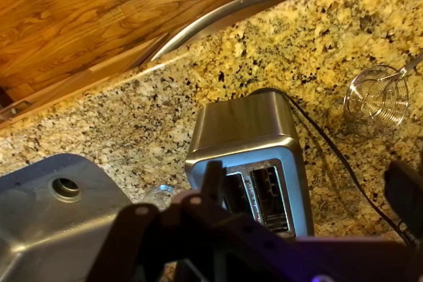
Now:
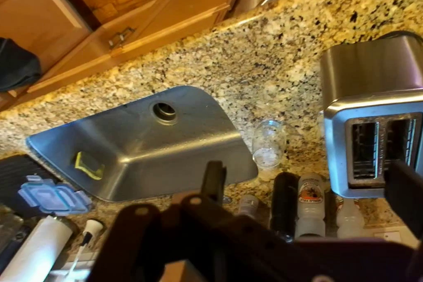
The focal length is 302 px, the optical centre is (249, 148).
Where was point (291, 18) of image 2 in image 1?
[162, 80]
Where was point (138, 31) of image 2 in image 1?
[37, 104]
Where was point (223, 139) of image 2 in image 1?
hidden
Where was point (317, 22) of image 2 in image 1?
[188, 83]
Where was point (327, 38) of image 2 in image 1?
[201, 98]
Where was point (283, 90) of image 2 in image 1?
[169, 151]
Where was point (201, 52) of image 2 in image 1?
[75, 116]
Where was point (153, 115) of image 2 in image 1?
[52, 192]
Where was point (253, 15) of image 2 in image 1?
[124, 78]
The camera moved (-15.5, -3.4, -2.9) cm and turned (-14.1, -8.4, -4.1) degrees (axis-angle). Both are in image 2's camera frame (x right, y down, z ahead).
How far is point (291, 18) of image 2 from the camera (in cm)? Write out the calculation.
Match in image 1: (162, 80)
Lens distortion: small
With the camera's turn undone = (162, 80) rotated by (14.1, 8.4, 4.1) degrees = (211, -6)
Disparity in x = 211 - 291 = -80 px
Pixels from centre = 211 - 249 = -38 px
Depth = (focal length * move right - pixels from centre * move ahead) / disparity = (302 * (-15.5) - (-38) * (-2.9)) / (-80) = (-4681 - 110.2) / (-80) = -4791.2 / (-80) = 59.9 cm
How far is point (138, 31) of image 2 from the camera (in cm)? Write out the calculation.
Match in image 1: (37, 104)
Lens distortion: small
With the camera's turn undone = (37, 104) rotated by (14.1, 8.4, 4.1) degrees = (91, 17)
Disparity in x = 91 - 138 = -47 px
Pixels from centre = 91 - 249 = -158 px
Depth = (focal length * move right - pixels from centre * move ahead) / disparity = (302 * (-15.5) - (-158) * (-2.9)) / (-47) = (-4681 - 458.2) / (-47) = -5139.2 / (-47) = 109.3 cm
